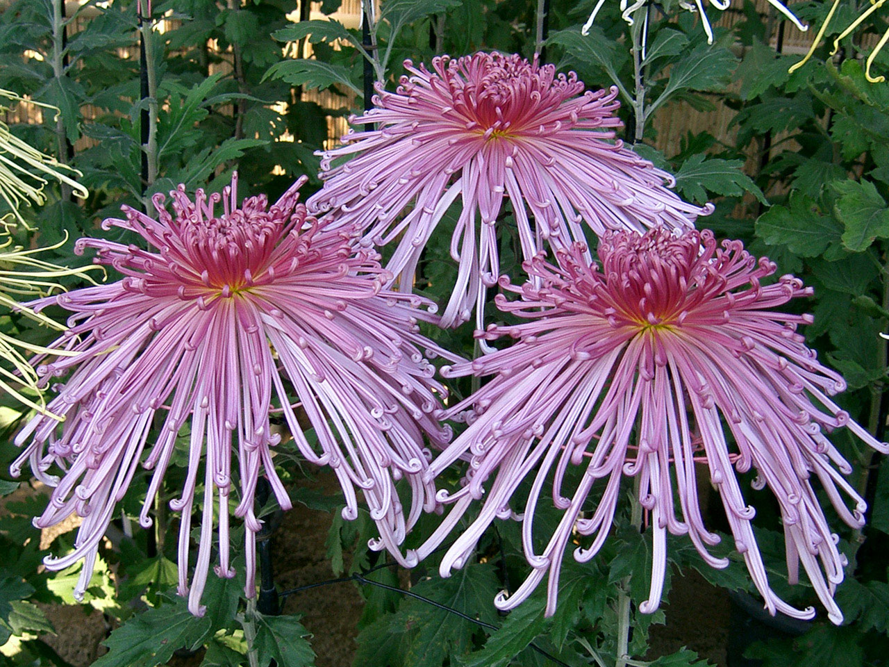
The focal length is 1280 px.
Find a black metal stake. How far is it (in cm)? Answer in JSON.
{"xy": [265, 558], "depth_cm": 60.8}
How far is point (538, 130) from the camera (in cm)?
58.4
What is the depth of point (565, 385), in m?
0.510
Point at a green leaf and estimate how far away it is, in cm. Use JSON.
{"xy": [312, 73], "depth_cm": 73.1}
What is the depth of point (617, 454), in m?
0.497
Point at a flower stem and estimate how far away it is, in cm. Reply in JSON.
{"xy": [151, 108], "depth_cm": 70.5}
